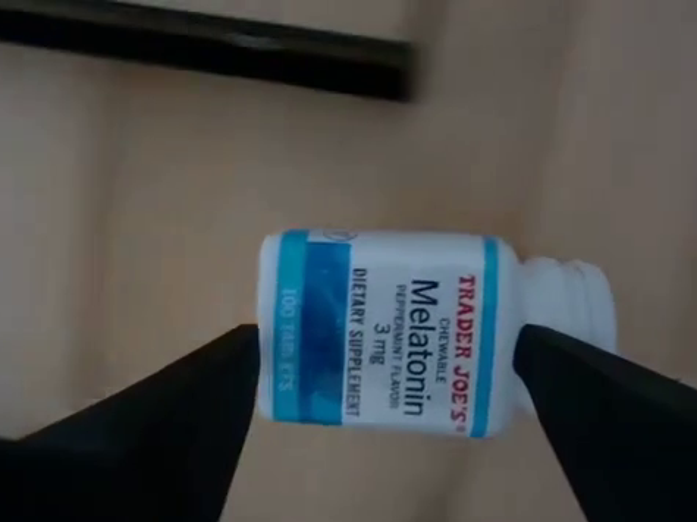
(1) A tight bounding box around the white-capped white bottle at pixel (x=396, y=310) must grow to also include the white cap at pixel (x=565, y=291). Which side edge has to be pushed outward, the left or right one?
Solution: Right.
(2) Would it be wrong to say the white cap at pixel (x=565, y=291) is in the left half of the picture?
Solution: Yes.
